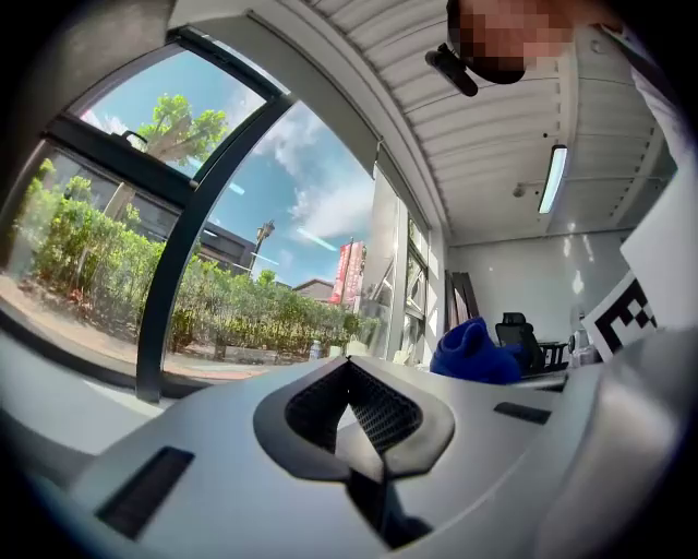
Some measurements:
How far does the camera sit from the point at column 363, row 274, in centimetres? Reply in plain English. The z-distance from the camera to the point at column 363, row 274 is 153.9 centimetres.
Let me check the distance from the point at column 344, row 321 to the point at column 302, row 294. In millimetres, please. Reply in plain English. The straight-line distance between the point at column 344, row 321 and the point at column 302, row 294 is 488 millimetres.
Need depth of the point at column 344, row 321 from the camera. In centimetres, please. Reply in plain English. Along the camera's viewing axis, the point at column 344, row 321 is 135.3 centimetres out.
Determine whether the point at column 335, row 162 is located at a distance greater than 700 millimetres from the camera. yep
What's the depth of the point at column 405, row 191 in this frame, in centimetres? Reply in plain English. From the lens, the point at column 405, row 191 is about 185.0 centimetres away.
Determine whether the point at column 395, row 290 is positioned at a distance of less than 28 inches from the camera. nope
